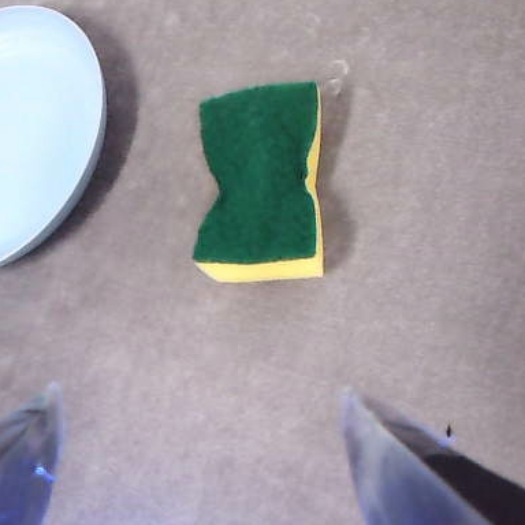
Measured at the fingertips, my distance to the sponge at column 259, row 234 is 19 cm.
